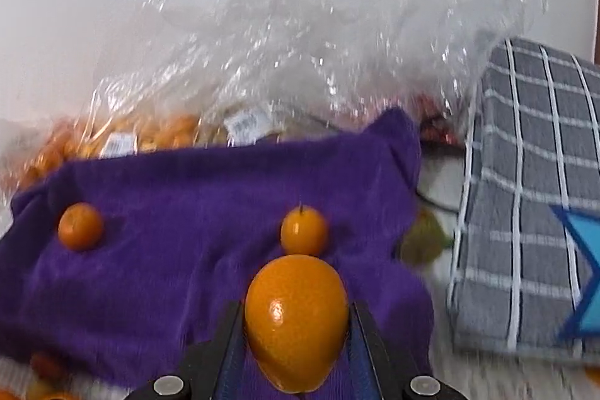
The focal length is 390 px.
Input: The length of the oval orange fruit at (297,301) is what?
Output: 42 mm
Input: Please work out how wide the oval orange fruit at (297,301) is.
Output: 29 mm
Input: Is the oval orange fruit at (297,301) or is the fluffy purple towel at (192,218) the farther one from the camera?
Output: the fluffy purple towel
